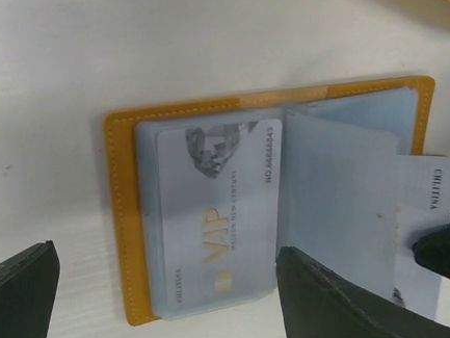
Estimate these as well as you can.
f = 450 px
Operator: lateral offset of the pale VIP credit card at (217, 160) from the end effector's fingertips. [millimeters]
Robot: Right by 19 millimetres.
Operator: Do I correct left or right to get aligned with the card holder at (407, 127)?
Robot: Right.
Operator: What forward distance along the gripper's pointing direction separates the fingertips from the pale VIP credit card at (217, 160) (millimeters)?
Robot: Approximately 51 millimetres.
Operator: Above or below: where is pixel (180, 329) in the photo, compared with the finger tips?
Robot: Below.
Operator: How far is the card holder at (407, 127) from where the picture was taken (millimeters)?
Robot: Approximately 213 millimetres.
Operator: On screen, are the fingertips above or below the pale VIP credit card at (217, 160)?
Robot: Below.
